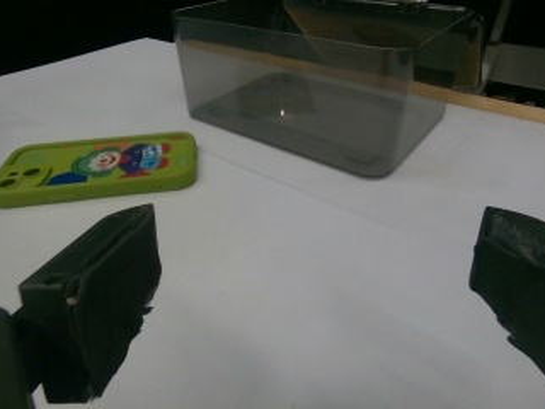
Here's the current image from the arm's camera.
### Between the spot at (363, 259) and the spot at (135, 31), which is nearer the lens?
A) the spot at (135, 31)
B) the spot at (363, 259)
B

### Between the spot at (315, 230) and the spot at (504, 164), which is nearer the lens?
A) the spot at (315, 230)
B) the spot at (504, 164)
A

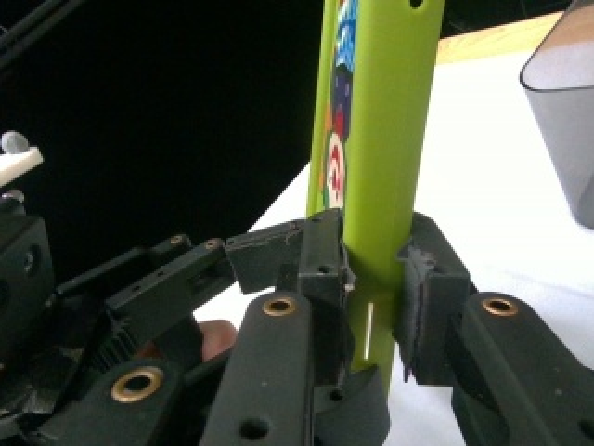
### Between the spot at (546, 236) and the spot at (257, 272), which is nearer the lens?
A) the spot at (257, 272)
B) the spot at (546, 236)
A

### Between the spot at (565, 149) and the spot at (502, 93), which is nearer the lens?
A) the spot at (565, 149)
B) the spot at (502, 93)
A

